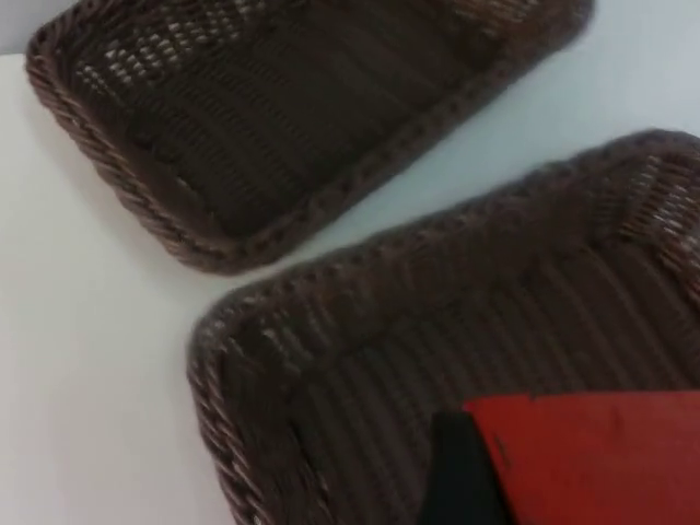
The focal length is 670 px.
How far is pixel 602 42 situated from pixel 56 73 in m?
0.35

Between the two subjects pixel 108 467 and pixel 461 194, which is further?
pixel 461 194

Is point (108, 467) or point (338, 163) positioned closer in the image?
point (108, 467)

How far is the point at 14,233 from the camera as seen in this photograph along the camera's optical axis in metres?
0.40

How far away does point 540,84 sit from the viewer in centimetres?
45.0

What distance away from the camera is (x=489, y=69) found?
0.37 metres

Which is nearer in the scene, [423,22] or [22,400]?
[22,400]

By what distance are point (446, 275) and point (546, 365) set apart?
0.07 meters

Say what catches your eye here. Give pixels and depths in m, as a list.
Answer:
- red cube (595, 459): 0.100 m

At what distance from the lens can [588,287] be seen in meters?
0.37

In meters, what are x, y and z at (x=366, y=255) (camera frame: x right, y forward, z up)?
(0.006, 0.326, 0.010)

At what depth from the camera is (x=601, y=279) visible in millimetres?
376

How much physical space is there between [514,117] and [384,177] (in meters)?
0.14

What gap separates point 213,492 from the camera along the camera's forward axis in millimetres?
340

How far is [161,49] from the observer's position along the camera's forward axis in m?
0.41

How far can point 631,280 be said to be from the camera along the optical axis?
376mm

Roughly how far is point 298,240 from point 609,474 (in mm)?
239

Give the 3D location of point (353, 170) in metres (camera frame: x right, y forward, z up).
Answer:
(0.000, 0.340, 0.054)
